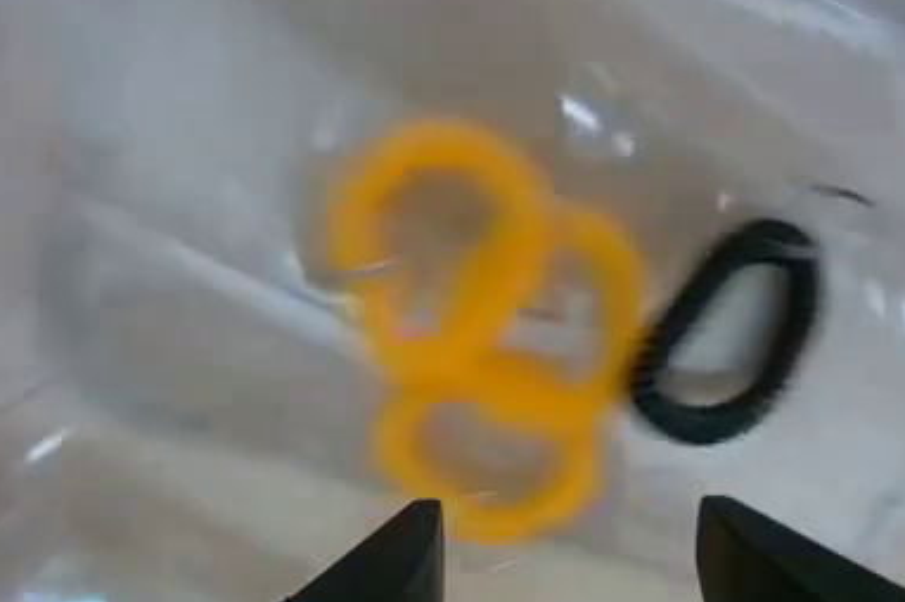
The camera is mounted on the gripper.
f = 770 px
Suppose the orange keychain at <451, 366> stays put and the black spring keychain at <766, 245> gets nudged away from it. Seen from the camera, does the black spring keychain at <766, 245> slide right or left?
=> Right
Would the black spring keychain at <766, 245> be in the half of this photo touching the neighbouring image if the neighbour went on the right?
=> Yes
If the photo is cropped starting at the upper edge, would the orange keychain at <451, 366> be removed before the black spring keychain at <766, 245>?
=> No
